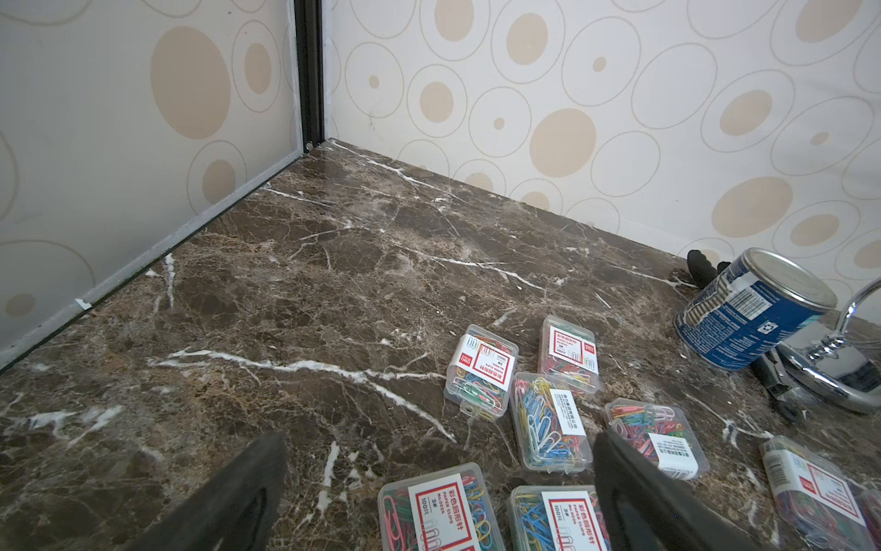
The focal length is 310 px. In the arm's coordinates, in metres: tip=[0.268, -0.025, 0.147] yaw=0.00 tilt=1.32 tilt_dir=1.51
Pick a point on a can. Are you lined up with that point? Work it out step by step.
Can: pixel (766, 297)
Spot straight below the gripper: (384, 539)
Offset right in the picture ≈ 0.360 m
Offset up in the picture ≈ 0.185 m
Picture right, in the arm's axes = (cos(yaw), sin(yaw)) = (cos(0.00), sin(0.00)) = (1.000, 0.000)
Picture up, in the arm's axes = (-sin(yaw), cos(yaw)) = (0.000, 1.000)
Move = offset right × picture right + offset up × picture up = 0.360 × (1.000, 0.000) + 0.185 × (0.000, 1.000) = (0.360, 0.185) m
Target = tip + move = (0.268, -0.025) + (0.360, 0.185) = (0.628, 0.160) m
Length of the move = √(0.360² + 0.185²) = 0.405 m
Lined up (within 0.02 m)? 0.405 ≥ 0.02, so no
